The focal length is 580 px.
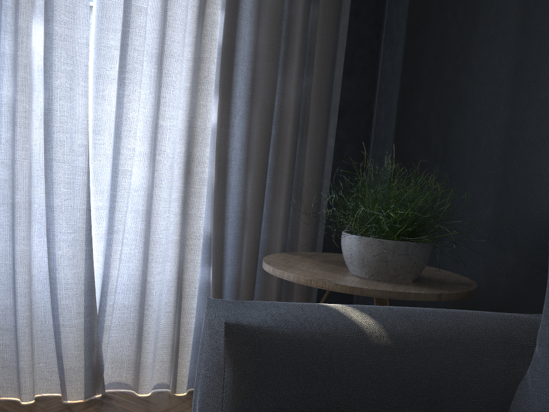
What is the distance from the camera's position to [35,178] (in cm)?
195

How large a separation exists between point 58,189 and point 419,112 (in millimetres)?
1312

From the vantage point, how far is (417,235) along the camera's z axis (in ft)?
4.85

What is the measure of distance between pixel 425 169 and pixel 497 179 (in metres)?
0.40

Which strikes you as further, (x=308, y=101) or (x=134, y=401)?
(x=308, y=101)

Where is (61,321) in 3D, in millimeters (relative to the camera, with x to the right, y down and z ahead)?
(-722, 390, 1945)

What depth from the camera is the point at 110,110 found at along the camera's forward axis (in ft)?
6.61

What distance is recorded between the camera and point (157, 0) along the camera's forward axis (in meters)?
2.04

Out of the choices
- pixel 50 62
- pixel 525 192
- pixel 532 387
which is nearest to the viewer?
pixel 532 387

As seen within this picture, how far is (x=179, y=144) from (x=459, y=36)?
3.41 feet

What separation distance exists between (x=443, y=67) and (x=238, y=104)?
736 millimetres

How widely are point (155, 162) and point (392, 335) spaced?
121 cm

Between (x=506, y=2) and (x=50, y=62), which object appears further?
(x=50, y=62)

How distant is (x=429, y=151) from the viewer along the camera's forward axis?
2.06 metres

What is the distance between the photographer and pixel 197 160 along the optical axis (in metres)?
2.08

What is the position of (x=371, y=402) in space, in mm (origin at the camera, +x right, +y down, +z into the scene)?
(176, 355, 1039)

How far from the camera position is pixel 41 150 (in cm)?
195

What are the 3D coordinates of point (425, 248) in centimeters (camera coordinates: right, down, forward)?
(38, 11, 145)

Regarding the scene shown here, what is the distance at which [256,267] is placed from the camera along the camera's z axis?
7.14 ft

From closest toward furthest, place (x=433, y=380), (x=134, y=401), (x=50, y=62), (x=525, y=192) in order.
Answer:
(x=433, y=380) < (x=525, y=192) < (x=50, y=62) < (x=134, y=401)

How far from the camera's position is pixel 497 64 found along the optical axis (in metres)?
1.75

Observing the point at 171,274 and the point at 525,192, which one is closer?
the point at 525,192

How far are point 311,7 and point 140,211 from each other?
1.01m
